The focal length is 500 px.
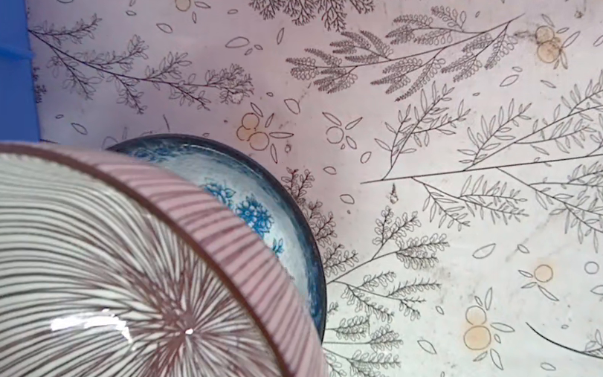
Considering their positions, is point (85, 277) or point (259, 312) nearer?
point (259, 312)

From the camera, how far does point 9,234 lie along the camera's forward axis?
12.1 cm

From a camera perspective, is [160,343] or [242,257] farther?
[160,343]

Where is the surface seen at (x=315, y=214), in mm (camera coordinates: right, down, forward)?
(8, 11, 244)

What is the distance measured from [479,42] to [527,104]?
35 millimetres

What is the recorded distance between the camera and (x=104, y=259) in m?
0.134

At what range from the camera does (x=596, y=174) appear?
230 mm

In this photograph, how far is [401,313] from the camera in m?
0.243

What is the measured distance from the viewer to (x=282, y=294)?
0.091 m

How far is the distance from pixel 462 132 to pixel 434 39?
4.4 cm

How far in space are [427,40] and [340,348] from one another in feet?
0.477

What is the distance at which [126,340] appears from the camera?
0.481 ft

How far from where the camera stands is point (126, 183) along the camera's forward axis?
0.086 meters

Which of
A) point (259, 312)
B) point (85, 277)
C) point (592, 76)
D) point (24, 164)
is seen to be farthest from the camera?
point (592, 76)

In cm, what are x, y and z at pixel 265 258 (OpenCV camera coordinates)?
(-0.6, 1.2, 9.5)

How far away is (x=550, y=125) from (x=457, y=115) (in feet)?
0.144

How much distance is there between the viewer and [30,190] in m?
0.114

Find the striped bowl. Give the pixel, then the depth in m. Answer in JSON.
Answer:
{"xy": [83, 375], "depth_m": 0.146}
